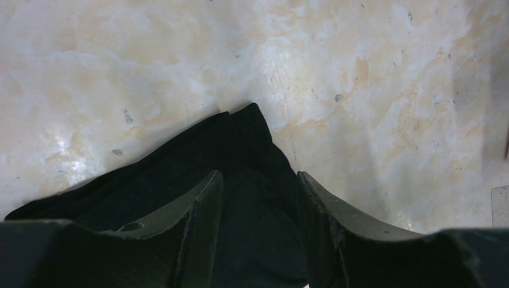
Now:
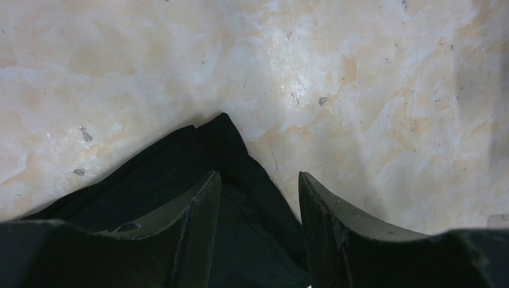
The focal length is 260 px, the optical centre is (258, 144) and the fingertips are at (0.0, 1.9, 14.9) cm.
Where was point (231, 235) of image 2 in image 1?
[252, 220]
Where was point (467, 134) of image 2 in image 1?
[463, 135]
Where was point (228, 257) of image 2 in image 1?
[248, 242]
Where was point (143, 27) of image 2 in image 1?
[188, 22]
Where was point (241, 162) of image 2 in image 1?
[266, 150]
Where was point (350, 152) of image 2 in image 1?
[360, 146]
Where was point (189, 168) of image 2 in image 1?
[219, 153]
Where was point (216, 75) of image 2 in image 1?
[247, 68]
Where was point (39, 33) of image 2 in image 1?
[98, 21]
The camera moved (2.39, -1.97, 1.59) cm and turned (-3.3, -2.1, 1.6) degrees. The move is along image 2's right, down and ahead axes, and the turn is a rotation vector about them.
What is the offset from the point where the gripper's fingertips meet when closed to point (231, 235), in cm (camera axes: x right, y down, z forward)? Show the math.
In image 1: (252, 220)
Lens distortion: small
Without the rotation = (252, 220) rotated by (3.3, 2.1, -1.6) degrees = (263, 204)
Shift in x = 263 - 231 = 32 px
Pixels from centre = 263 - 258 = 5 px
Depth = (focal length * move right - pixels from centre * move ahead) / shift = (260 * 2.39 - 5 * 1.59) / 32 = (621.4 - 7.95) / 32 = 613.45 / 32 = 19.2 cm
Right of the camera = (x - centre x) * depth / focal length = (231 - 258) * 19.2 / 260 = -2.0 cm
Down from the camera = (y - centre y) * depth / focal length = (235 - 144) * 19.2 / 260 = 6.7 cm
From the fingertips = (right, down, depth) - fingertips = (-2.0, 6.7, 19.2) - (0.0, 1.9, 14.9) = (-2.0, 4.8, 4.3) cm
Between the fingers? no
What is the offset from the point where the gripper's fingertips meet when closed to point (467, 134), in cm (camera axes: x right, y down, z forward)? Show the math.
In image 1: (463, 135)
Lens distortion: small
Without the rotation = (463, 135) rotated by (3.3, 2.1, -1.6) degrees = (479, 113)
Shift in y = 113 - 134 = -21 px
Pixels from centre = 113 - 144 = -31 px
Depth = (focal length * move down - pixels from centre * move ahead) / shift = (260 * (-1.97) - (-31) * 1.59) / (-21) = (-512.2 - (-49.29)) / (-21) = -462.91 / (-21) = 22.0 cm
Right of the camera: about 17.9 cm
Down from the camera: about -0.8 cm
From the fingertips = (right, down, depth) - fingertips = (17.9, -0.8, 22.0) - (0.0, 1.9, 14.9) = (17.9, -2.7, 7.1) cm
Between the fingers? no
